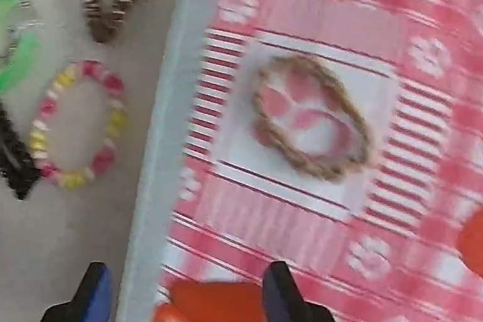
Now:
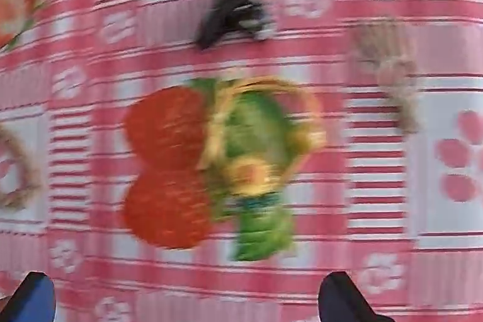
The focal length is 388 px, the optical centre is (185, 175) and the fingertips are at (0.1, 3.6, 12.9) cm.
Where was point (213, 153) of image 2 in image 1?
out of view
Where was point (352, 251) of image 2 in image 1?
out of view
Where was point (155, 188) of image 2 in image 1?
out of view
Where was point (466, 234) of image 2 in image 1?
out of view
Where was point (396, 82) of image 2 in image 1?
out of view
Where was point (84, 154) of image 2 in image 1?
[435, 150]
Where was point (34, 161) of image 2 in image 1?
[373, 130]
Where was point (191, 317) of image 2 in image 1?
out of view
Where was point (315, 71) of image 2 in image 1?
out of view
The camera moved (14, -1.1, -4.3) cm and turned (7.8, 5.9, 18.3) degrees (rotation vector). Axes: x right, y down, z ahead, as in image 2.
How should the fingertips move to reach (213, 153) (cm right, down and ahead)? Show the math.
Same point in image 1: out of view, so can't triangulate
Depth: about 16.6 cm
Right of the camera = (x - centre x) * depth / focal length = (213 - 185) * 16.6 / 388 = 1.2 cm
Down from the camera = (y - centre y) * depth / focal length = (153 - 175) * 16.6 / 388 = -0.9 cm
Offset = (right, down, depth) - fingertips = (1.2, -0.9, 16.6) - (0.1, 3.6, 12.9) = (1.1, -4.5, 3.7) cm
Between the fingers? no
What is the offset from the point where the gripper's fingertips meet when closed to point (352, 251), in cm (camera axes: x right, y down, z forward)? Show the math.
Same point in image 1: out of view, so can't triangulate
Depth: about 15.1 cm
Right of the camera: about 7.0 cm
Down from the camera: about 3.2 cm
Offset = (right, down, depth) - fingertips = (7.0, 3.2, 15.1) - (0.1, 3.6, 12.9) = (6.9, -0.4, 2.2) cm
Between the fingers? no
